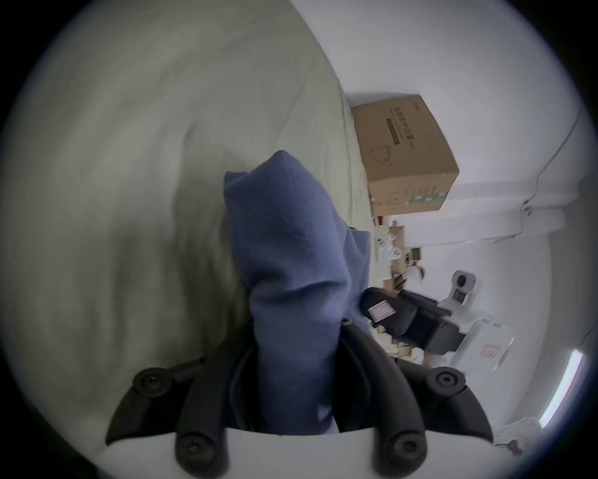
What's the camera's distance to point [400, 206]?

Approximately 99.4 cm.

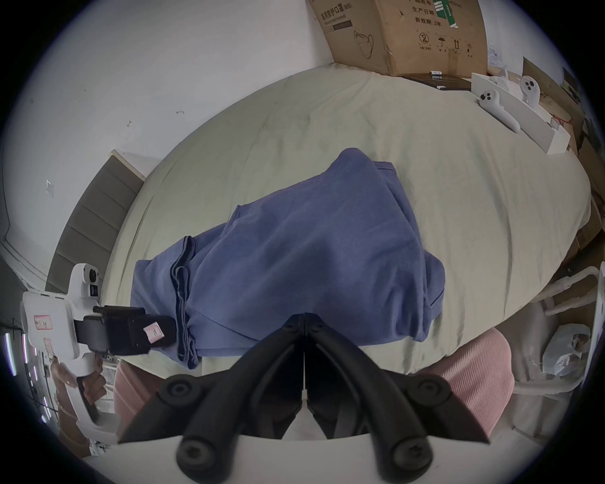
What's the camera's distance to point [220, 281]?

Approximately 17.5 cm.

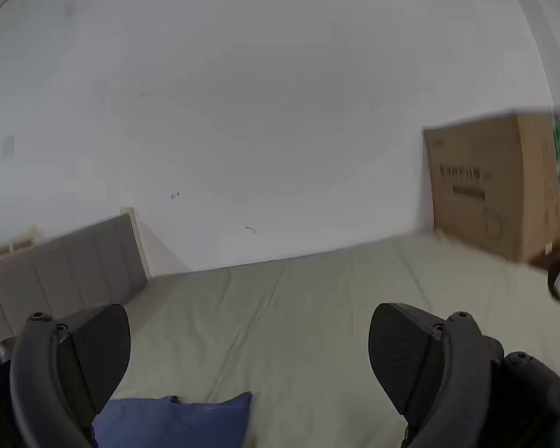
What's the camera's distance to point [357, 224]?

Approximately 117.2 cm.

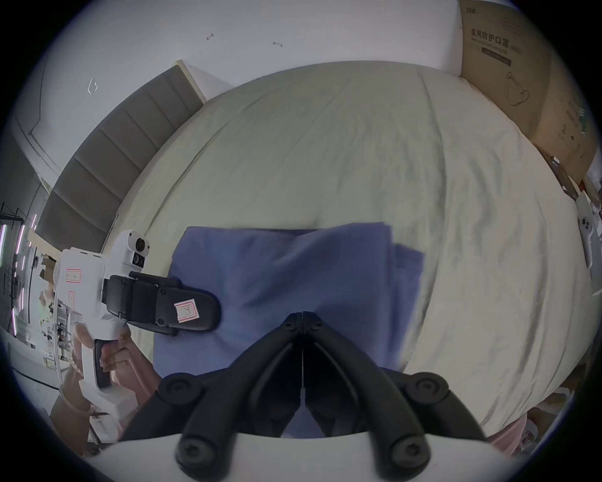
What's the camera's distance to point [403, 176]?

Approximately 18.3 cm.

